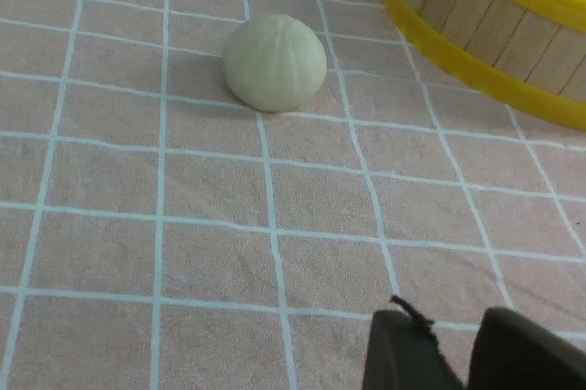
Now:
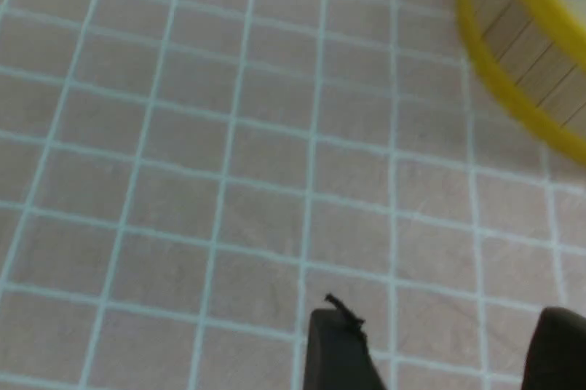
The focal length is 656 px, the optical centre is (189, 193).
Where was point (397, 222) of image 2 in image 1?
[373, 181]
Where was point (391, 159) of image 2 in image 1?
[350, 127]
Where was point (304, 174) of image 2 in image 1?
[256, 144]
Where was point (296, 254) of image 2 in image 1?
[263, 222]
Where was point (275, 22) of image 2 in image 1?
[197, 14]
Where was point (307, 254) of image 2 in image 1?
[275, 222]
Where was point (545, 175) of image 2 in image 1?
[519, 133]
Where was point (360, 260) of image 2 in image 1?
[341, 224]
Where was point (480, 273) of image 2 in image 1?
[483, 228]
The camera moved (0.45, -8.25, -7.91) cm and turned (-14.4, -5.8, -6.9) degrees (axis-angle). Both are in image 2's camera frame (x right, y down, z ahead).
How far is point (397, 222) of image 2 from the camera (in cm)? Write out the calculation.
Match in image 1: (373, 181)
Lens distortion: small
With the camera's turn undone = (373, 181) rotated by (14.4, 5.8, 6.9) degrees = (465, 37)
Shift in y = 37 - 222 = -185 px
Pixels from centre = 37 - 193 = -156 px
Depth = (focal length * move down - pixels from centre * move ahead) / shift = (656 * (-8.25) - (-156) * (-7.91)) / (-185) = (-5412 - 1233.96) / (-185) = -6645.96 / (-185) = 35.9 cm
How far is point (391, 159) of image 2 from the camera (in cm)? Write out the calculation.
Match in image 1: (350, 127)
Lens distortion: small
With the camera's turn undone = (350, 127) rotated by (14.4, 5.8, 6.9) degrees = (452, -26)
Shift in y = -26 - 159 = -185 px
Pixels from centre = -26 - 193 = -219 px
Depth = (focal length * move down - pixels from centre * move ahead) / shift = (656 * (-8.25) - (-219) * (-7.91)) / (-185) = (-5412 - 1732.29) / (-185) = -7144.29 / (-185) = 38.6 cm
